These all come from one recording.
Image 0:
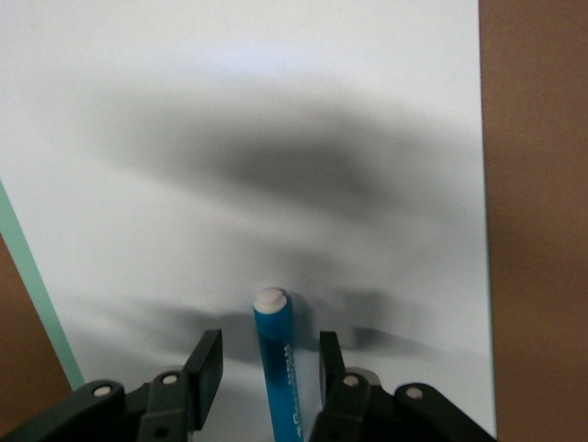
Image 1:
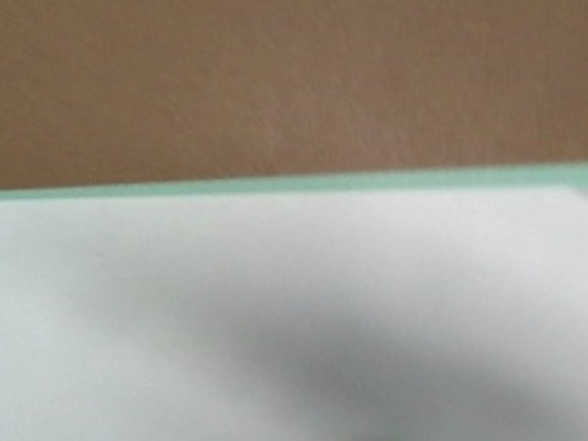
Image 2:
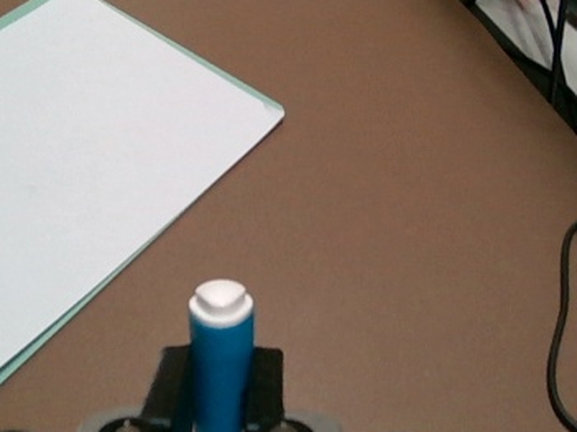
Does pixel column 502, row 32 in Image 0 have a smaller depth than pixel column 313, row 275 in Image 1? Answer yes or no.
Yes.
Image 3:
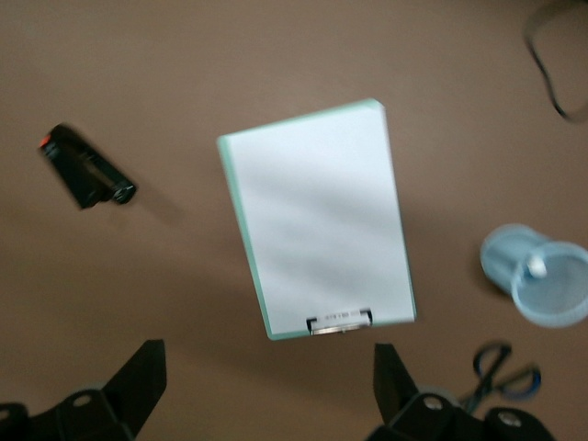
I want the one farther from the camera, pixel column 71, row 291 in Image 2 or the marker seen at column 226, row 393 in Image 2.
pixel column 71, row 291 in Image 2
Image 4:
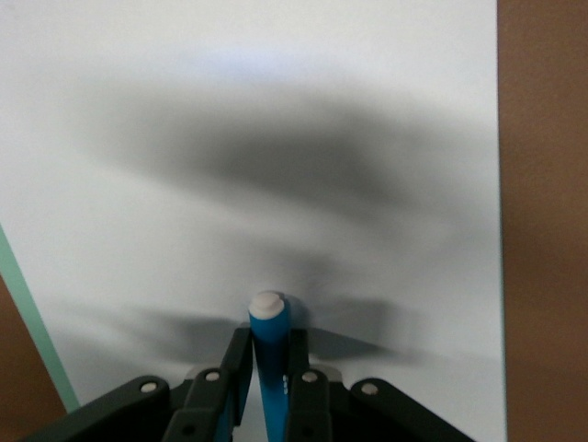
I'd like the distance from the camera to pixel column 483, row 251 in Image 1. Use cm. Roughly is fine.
26
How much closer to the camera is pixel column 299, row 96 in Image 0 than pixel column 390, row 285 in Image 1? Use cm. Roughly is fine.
13
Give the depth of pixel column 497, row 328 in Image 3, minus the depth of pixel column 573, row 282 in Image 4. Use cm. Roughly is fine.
35
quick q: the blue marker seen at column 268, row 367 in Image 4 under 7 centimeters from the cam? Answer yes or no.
No.
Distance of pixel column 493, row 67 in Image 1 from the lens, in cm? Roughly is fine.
27
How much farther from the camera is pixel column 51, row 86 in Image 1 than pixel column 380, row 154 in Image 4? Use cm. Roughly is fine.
15
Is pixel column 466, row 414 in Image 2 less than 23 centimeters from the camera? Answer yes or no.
No.
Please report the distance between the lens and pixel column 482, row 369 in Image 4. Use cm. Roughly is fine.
16
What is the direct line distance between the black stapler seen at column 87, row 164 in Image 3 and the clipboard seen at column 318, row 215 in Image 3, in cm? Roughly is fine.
32
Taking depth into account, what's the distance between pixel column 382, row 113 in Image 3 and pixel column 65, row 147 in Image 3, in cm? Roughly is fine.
41
